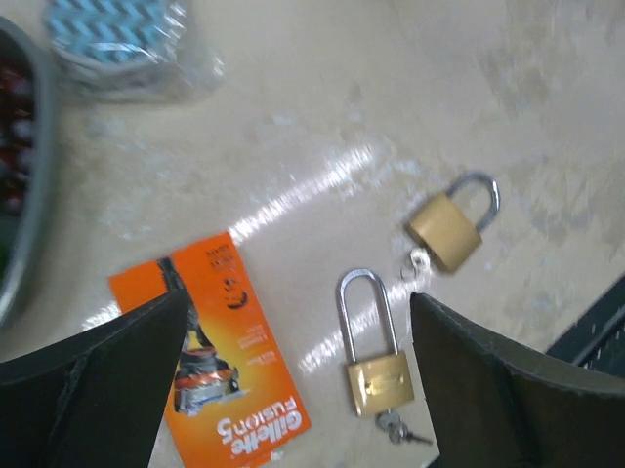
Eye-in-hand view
Operator: How far does the hand need to go straight ahead to be even with the padlock at (381, 380)?
Robot: roughly 0.048 m
Operator: Which way is the padlock at (381, 380), left or right of the gripper jaws?
Robot: right
